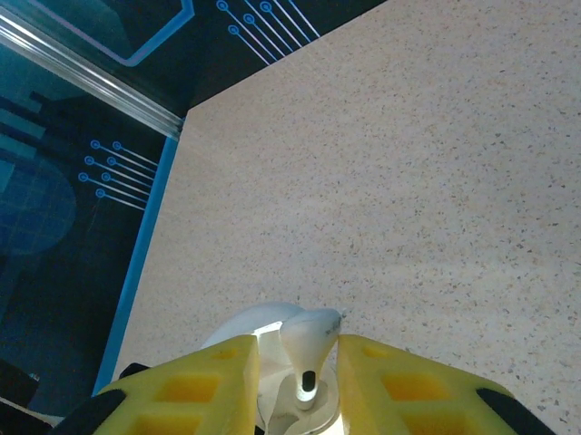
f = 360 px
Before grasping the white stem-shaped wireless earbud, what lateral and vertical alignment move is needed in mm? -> right 3 mm; up 11 mm
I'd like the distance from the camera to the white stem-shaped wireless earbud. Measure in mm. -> 84 mm
